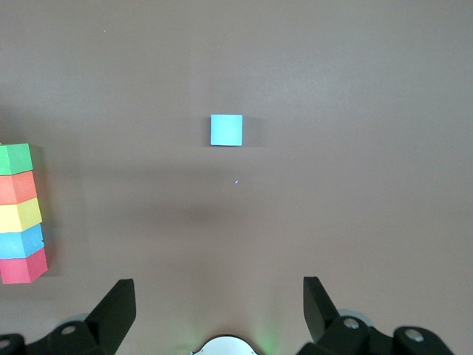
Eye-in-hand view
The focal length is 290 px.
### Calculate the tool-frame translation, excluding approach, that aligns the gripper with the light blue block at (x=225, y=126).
left 0.9 centimetres; up 11.5 centimetres

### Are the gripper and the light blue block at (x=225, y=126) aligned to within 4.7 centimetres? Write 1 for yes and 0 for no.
0

